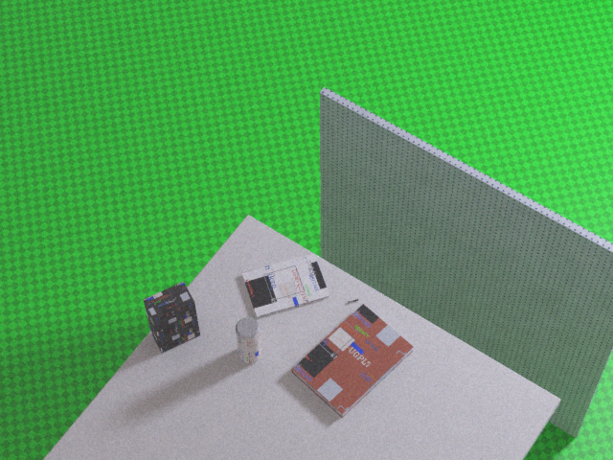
Operator: Before I do anything, I need to know how wide the box is. Use meters. Round it. Number only.
Robot: 0.1
Operator: How far apart are the book at (352, 360) and the box at (171, 316) in real space, point to point (meters)? Round it. Number only.
Robot: 0.4
Operator: Sanity check: how long is the book at (352, 360) really (meters)? Round it. Number only.
Robot: 0.2
Operator: Would you say the book at (352, 360) is wider than 0.3 metres?
Robot: no
Operator: What is the depth value of the can (meters)? Round it. Number only.
Robot: 3.0
